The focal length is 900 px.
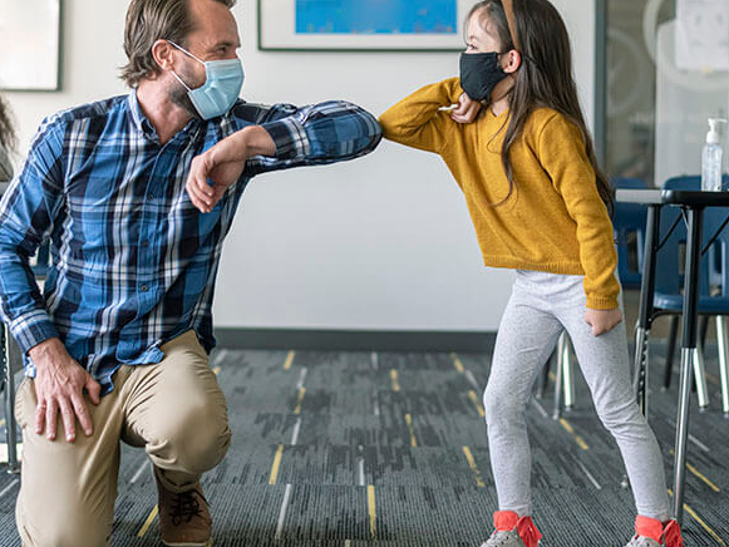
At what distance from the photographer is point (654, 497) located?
5.46 ft

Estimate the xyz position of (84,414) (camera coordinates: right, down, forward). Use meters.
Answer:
(-0.51, 0.26, 1.61)

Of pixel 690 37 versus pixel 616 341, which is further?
pixel 690 37

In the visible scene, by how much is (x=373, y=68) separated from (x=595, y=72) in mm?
981

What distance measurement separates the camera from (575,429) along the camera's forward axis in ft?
8.99

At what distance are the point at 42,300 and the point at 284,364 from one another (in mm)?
2054

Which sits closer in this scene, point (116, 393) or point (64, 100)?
point (116, 393)

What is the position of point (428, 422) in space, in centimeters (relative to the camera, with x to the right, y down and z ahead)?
(20, 46, 282)

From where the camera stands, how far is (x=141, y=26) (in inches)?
68.2

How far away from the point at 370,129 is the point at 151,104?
0.43 metres

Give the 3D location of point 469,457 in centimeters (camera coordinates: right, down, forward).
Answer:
(28, 50, 244)

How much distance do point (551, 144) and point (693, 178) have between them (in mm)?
1714

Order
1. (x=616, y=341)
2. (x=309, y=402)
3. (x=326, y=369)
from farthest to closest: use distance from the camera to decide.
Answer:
(x=326, y=369) → (x=309, y=402) → (x=616, y=341)

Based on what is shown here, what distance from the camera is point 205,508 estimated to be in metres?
1.82

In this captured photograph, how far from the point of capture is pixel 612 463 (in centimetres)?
240

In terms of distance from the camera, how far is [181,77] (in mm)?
1706

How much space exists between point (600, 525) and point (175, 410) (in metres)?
0.95

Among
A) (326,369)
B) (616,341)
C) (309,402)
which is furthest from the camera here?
(326,369)

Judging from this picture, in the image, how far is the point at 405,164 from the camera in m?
4.02

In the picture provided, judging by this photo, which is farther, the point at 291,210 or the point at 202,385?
the point at 291,210

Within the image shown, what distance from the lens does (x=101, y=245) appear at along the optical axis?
1691 mm

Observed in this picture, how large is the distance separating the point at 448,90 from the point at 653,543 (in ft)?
3.05

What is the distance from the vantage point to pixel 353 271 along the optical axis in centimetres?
406
